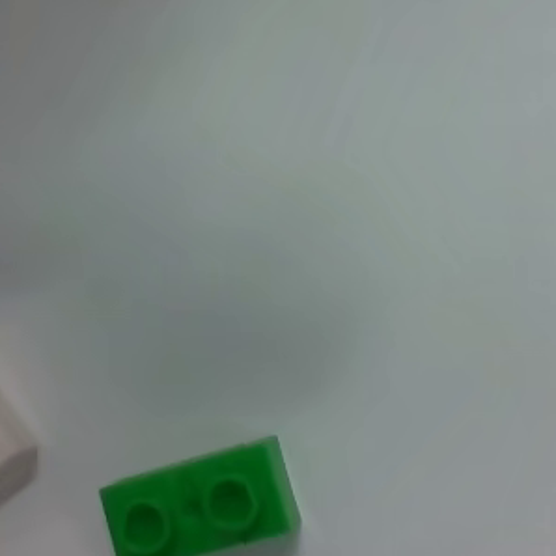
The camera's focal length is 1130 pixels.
> How wide should I open the fingers to get around the green block @ (230, 499)?
1.5 cm wide.
> Can u tell how long the green block @ (230, 499) is
I make the green block @ (230, 499) about 3.1 cm.
> i need the depth for the green block @ (230, 499)
Approximately 18.9 cm.
